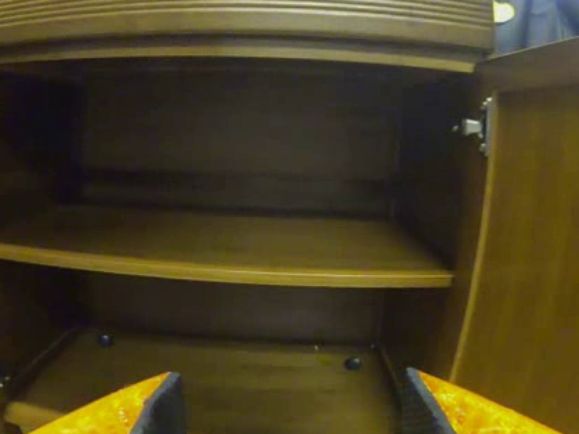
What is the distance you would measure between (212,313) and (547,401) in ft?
2.195

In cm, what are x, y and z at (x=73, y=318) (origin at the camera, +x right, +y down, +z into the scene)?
(-41.9, 22.9, 77.3)

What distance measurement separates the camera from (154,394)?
0.130 metres

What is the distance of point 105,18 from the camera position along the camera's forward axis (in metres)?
0.342

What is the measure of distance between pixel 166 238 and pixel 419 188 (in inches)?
13.05

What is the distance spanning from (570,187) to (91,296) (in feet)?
2.709

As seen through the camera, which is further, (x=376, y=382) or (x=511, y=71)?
(x=376, y=382)

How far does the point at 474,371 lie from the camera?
14.32 inches

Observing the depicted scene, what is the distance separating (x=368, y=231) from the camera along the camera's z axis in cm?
58.9

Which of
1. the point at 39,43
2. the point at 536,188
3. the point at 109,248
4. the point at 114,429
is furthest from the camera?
the point at 109,248

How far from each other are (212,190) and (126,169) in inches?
6.39

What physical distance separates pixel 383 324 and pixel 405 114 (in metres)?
0.432

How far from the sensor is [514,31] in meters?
1.059

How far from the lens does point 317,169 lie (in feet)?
2.526

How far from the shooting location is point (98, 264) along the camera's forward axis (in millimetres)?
420

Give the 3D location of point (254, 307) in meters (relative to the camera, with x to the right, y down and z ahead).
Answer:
(-0.066, 0.196, 0.828)

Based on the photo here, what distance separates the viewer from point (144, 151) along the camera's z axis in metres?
0.745

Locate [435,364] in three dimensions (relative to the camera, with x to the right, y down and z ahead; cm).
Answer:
(16.2, 18.8, 45.1)

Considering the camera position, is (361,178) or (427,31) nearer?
(427,31)

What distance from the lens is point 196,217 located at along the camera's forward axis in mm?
638

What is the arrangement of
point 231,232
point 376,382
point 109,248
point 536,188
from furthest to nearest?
point 376,382 > point 231,232 > point 109,248 > point 536,188

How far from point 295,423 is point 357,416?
0.303 ft
